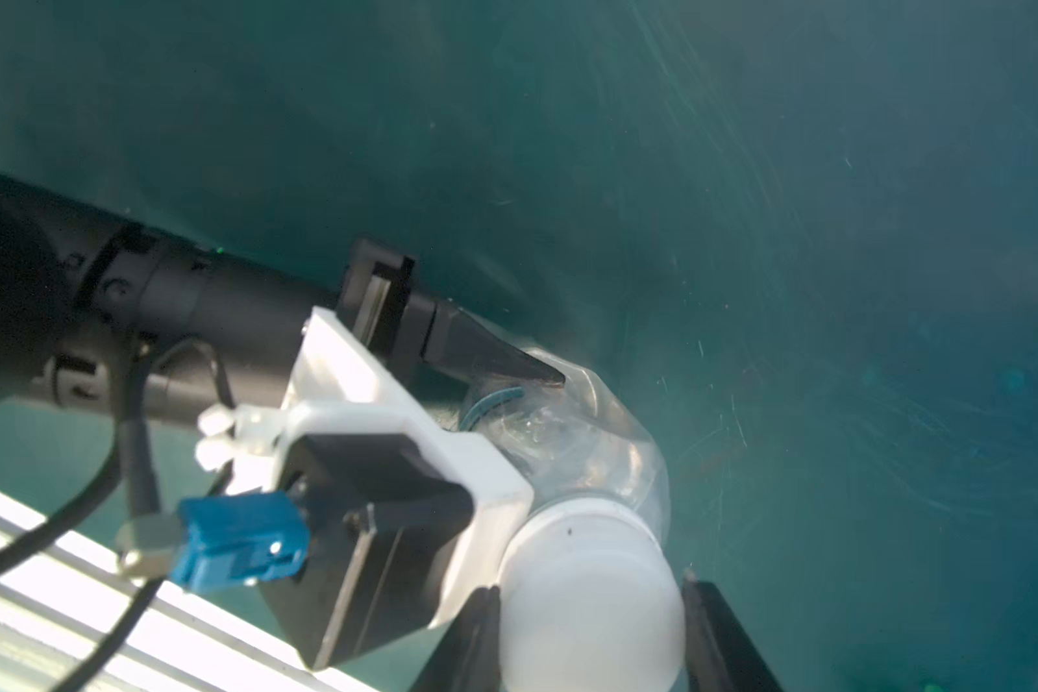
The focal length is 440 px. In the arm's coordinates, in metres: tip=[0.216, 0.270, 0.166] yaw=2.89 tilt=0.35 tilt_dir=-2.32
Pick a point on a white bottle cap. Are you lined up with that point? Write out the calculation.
White bottle cap: pixel (590, 648)
Spot straight below the gripper: (579, 614)
Error right in the image ≈ 0.001 m
Error up in the image ≈ -0.002 m
Image right, in the arm's axes = (cos(yaw), sin(yaw)) = (cos(2.89), sin(2.89)) = (-0.969, 0.249)
Image up, in the arm's axes = (-sin(yaw), cos(yaw)) = (-0.249, -0.969)
Move = error right × image right + error up × image up = 0.001 × (-0.969, 0.249) + (-0.002) × (-0.249, -0.969) = (0.000, 0.002) m
New position = tip + move = (0.216, 0.270) + (0.000, 0.002) = (0.216, 0.272) m
Distance to move = √(0.000² + 0.002²) = 0.002 m
Lined up (within 0.02 m)? 0.002 < 0.02, so yes
